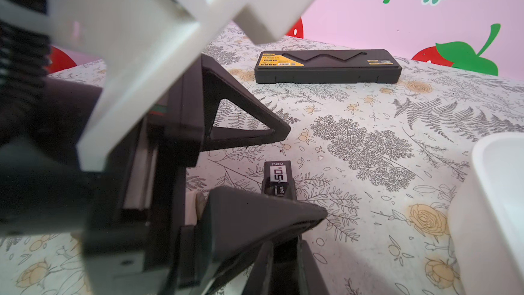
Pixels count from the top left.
Prompt: Relative to where the hand is now, is the yellow label at (271, 60) left or right? Answer in JSON.
Response: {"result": "left"}

Prompt: In the gripper's camera frame: up or down to point at the yellow label at (271, 60)? Answer in JSON.
Response: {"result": "up"}

Prompt: How far in the gripper's pointing direction does the yellow label at (271, 60) lie beyond the fingertips? In centimeters, please. Answer in JSON.
Response: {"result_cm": 32.9}

